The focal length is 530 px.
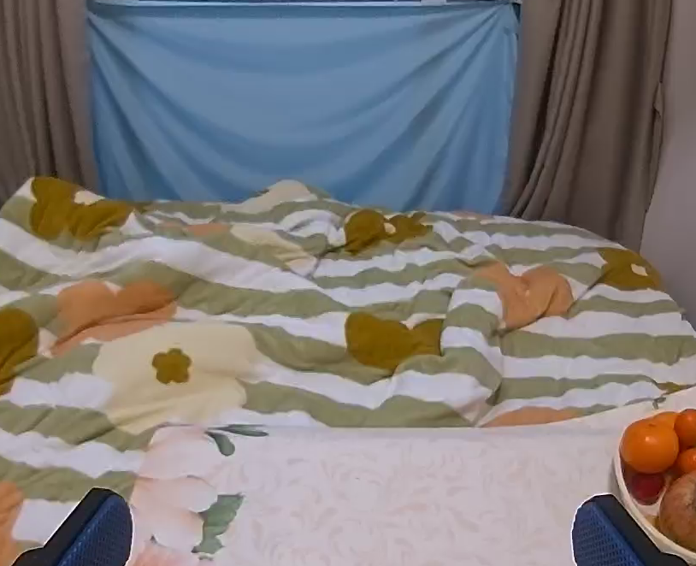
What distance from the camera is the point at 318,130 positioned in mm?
1584

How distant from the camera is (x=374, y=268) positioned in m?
1.19

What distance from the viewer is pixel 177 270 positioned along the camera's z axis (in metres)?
0.99

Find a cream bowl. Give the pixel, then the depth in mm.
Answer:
(671, 536), 349 mm

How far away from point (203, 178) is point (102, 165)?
0.35 metres

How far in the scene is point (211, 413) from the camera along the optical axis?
2.559ft

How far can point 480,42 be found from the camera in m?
1.46

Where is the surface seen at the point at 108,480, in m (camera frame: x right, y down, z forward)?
(-0.336, 0.266, 0.640)

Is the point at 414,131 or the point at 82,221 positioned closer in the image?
the point at 82,221

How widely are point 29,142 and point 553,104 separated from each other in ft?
4.99

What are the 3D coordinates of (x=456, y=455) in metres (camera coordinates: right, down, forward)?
(0.105, 0.165, 0.483)

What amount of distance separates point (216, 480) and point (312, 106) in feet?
4.31

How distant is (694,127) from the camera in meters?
1.15

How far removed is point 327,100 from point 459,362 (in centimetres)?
103.9

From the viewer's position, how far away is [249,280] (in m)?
1.05

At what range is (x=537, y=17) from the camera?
1.26m

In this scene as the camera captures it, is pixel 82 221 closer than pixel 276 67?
Yes

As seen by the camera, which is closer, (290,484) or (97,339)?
(290,484)
